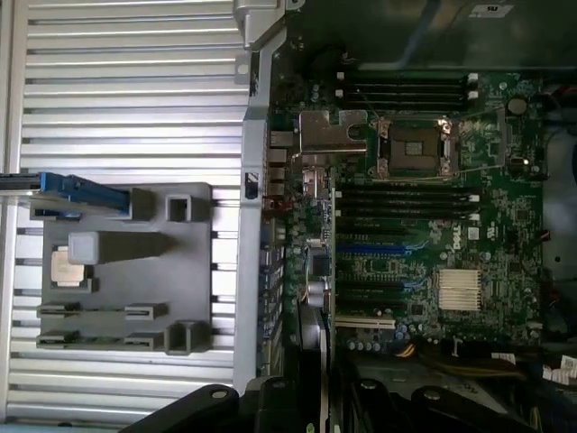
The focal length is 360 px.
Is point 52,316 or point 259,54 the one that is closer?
point 259,54

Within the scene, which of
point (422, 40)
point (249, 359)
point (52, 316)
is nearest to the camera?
point (249, 359)

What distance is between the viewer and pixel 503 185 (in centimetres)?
39.6

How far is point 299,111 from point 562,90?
0.956 feet

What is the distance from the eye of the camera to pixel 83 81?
1.528 ft

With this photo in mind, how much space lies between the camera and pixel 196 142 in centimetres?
44.9

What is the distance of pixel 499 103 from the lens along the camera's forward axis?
40.0cm

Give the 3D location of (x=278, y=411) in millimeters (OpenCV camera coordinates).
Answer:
(-2, 47, 87)

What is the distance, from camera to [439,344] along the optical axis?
15.44 inches

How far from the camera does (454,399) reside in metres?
0.10

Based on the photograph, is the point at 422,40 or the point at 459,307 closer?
the point at 422,40

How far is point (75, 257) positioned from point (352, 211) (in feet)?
0.91

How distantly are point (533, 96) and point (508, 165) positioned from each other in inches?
3.37

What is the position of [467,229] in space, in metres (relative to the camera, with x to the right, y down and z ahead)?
(0.202, 0.010, 0.397)

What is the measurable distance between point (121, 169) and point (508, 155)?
467 mm

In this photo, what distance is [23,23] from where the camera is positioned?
0.47 metres

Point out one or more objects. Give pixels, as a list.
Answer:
- gpu (308,346)

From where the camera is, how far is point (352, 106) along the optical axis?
41.0 cm
